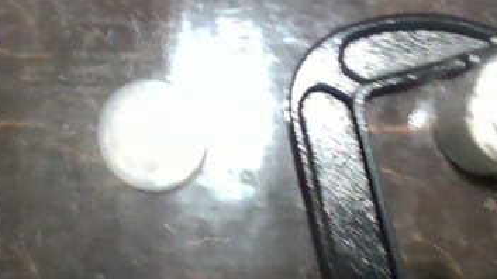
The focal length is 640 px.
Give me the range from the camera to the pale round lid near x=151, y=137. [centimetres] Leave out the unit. 37.2
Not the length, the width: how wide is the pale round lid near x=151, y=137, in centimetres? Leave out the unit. 6.1
